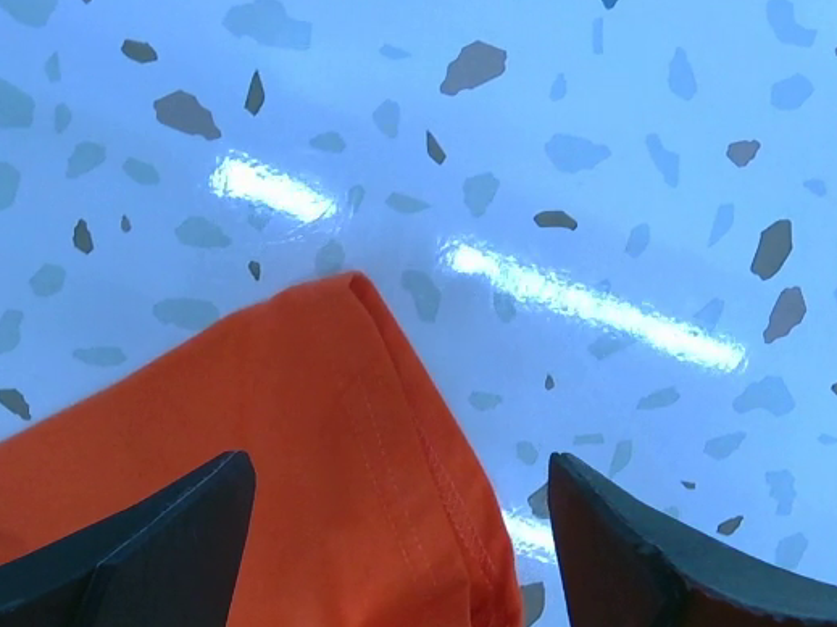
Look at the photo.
gripper has to go left to reach the orange cloth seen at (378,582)?

Yep

How far must you still advance to be level with the orange cloth? In cm, please. Number only.

0.9

